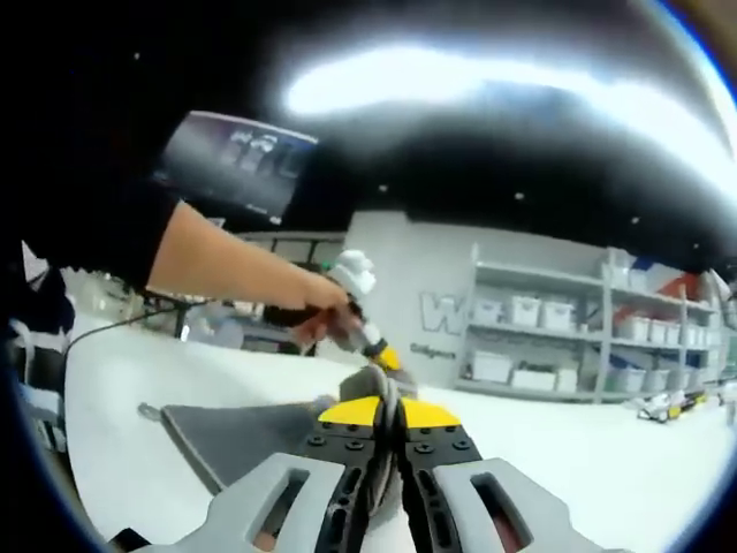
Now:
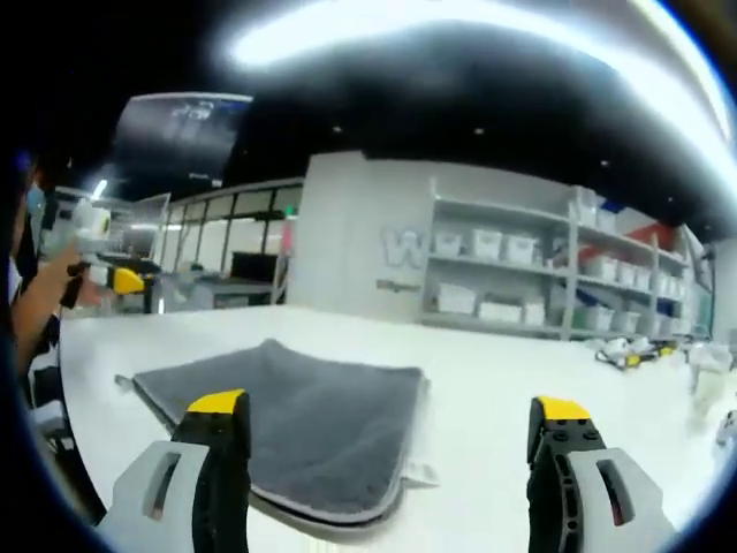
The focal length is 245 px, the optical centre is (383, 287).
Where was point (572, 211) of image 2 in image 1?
[606, 273]
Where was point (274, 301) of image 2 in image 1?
[304, 352]
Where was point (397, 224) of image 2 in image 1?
[437, 288]
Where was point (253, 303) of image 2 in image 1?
[283, 351]
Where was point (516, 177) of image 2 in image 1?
[553, 242]
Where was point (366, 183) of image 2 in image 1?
[408, 245]
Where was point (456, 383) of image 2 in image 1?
[522, 447]
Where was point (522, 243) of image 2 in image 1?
[558, 309]
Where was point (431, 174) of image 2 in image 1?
[472, 240]
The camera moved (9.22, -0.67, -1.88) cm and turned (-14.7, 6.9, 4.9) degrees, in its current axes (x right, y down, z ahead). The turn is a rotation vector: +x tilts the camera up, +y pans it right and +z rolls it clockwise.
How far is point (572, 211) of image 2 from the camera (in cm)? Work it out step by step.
In image 1: (606, 273)
Lens distortion: too large to triangulate
Depth by eye: about 183.3 cm
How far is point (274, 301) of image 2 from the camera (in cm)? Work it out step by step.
In image 1: (304, 352)
Lens distortion: too large to triangulate
Depth by eye: about 275.8 cm
